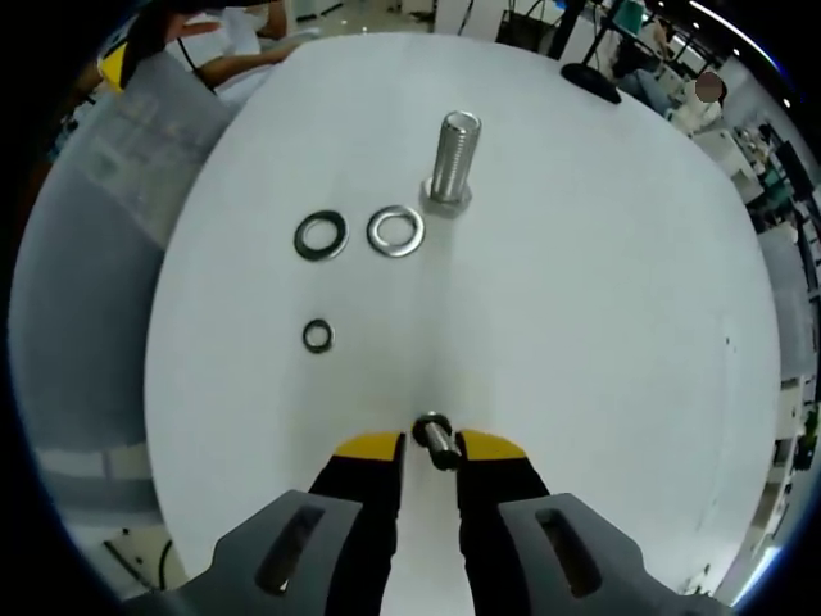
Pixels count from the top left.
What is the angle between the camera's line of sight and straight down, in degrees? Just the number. 15
